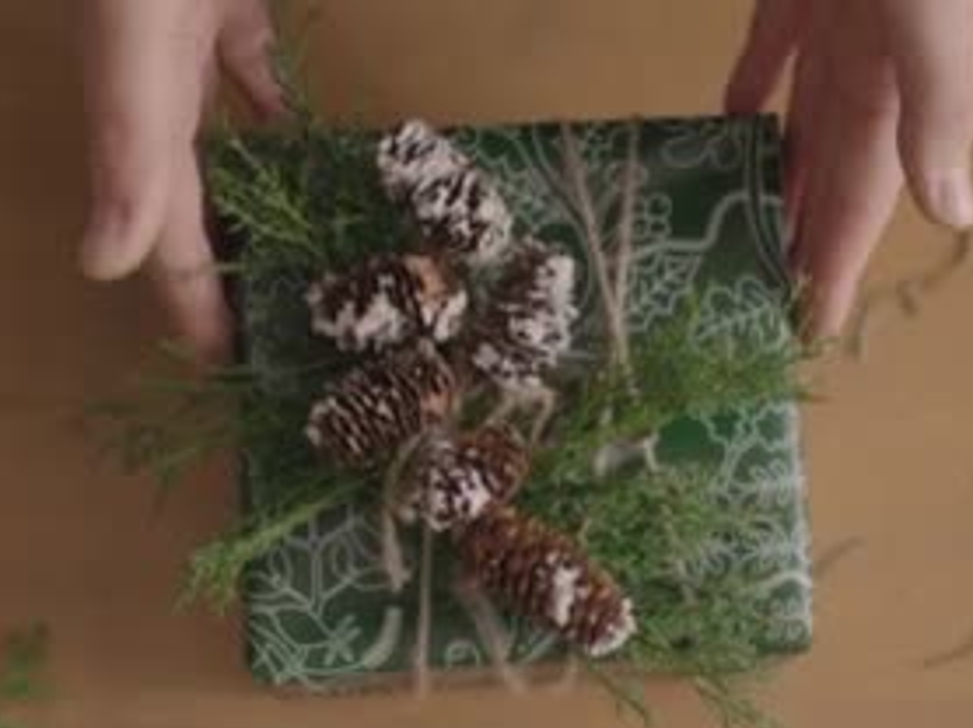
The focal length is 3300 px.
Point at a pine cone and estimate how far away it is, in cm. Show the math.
Pixel: (547, 579)
Endpoints: (470, 526), (628, 638)
Span in pixels = √((628 − 470)² + (638 − 526)²) = 194 px
Real span ≈ 5.2 cm
Distance = focal length × real span ÷ span in pixels = 3300 × 5.2 ÷ 194 = 88.5 cm
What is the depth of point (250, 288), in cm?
90.2
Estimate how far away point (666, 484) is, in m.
0.902
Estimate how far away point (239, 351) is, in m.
0.927
